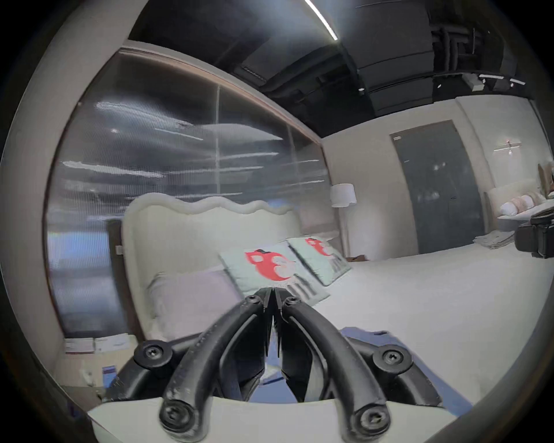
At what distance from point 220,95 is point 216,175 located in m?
1.004

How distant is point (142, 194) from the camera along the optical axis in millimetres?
683

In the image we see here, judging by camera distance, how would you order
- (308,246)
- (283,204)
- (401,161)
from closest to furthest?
(308,246) → (283,204) → (401,161)

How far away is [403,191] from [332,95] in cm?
262.7

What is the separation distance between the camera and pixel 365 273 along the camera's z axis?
37.99 inches

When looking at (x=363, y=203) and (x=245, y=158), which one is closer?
(x=245, y=158)

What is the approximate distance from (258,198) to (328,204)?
5.512ft

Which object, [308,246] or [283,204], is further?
[283,204]

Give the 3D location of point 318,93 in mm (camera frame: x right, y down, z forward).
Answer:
(893, -2807, 2829)

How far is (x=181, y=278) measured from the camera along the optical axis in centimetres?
60.3

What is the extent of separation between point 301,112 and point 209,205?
12.107ft

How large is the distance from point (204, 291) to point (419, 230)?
9.881 feet

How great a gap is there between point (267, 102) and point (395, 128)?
232.2 cm

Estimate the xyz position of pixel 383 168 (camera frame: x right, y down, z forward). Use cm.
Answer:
(187.2, -92.3, 241.1)

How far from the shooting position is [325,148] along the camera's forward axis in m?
3.119

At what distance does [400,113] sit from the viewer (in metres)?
2.052

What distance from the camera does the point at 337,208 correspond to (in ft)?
9.719

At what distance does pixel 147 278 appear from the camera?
1.939ft

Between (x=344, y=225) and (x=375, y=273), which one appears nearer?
(x=375, y=273)

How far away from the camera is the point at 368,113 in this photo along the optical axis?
8.076 feet

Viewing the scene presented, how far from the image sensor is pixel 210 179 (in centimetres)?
106.7

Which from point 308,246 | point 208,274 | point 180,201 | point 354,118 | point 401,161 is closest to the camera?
point 208,274

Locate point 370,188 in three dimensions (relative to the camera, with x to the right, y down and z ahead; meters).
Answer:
(1.657, -0.581, 2.583)
